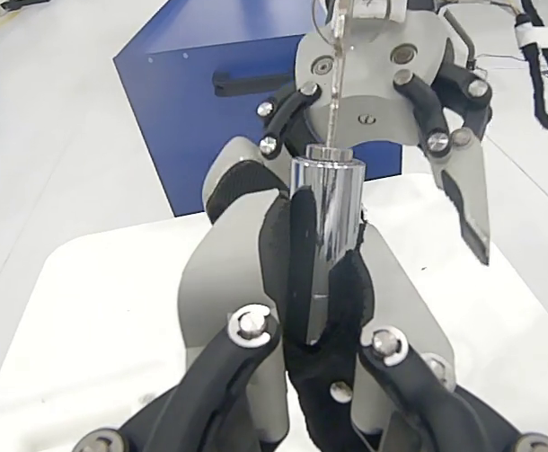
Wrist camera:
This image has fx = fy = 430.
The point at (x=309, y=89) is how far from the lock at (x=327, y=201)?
roughly 0.099 meters
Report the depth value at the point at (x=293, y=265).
roughly 0.118 meters
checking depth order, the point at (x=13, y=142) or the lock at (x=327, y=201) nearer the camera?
the lock at (x=327, y=201)
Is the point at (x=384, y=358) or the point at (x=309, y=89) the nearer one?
the point at (x=384, y=358)
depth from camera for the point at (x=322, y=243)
roughly 0.117 meters
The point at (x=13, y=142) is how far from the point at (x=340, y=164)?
roughly 2.793 meters
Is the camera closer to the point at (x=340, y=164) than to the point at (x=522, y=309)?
yes
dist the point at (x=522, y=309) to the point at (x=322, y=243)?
roughly 0.418 meters
